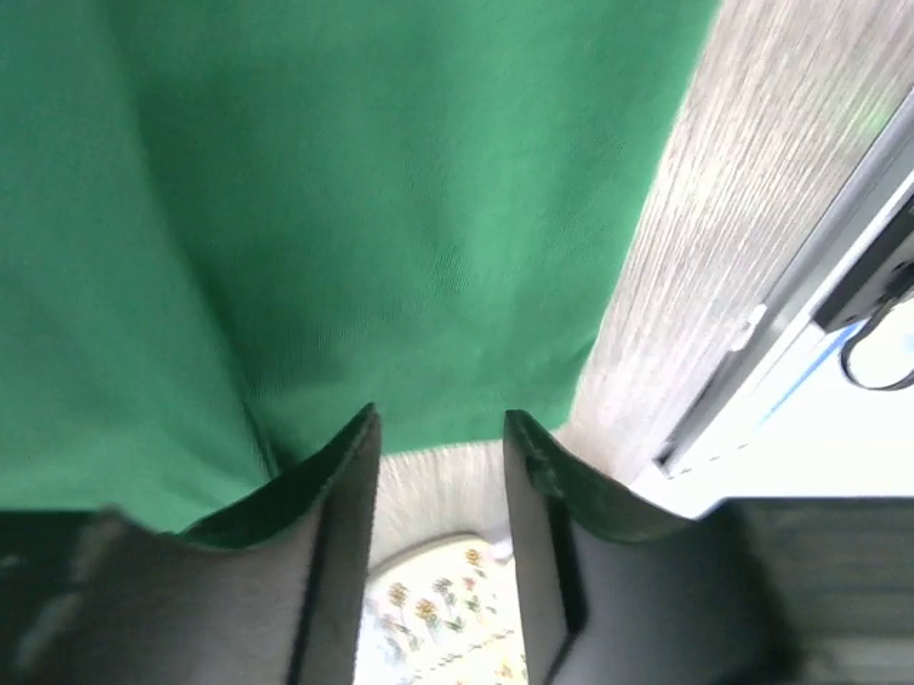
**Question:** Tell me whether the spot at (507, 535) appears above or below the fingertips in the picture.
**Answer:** Below.

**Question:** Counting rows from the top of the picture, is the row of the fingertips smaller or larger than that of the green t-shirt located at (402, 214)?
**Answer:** Larger.

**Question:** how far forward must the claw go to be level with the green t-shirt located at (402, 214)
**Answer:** 16 millimetres.

